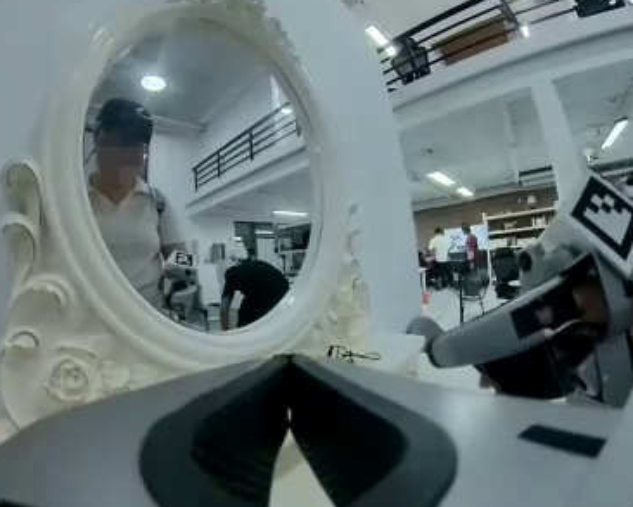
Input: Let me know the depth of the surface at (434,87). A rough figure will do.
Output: About 254 centimeters.
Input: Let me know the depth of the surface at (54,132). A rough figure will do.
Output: About 17 centimeters.
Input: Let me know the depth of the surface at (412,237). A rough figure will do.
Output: About 106 centimeters.
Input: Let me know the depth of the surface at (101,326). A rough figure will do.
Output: About 21 centimeters.
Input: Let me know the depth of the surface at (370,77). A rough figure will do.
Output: About 94 centimeters.
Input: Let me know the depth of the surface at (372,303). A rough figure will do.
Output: About 70 centimeters.
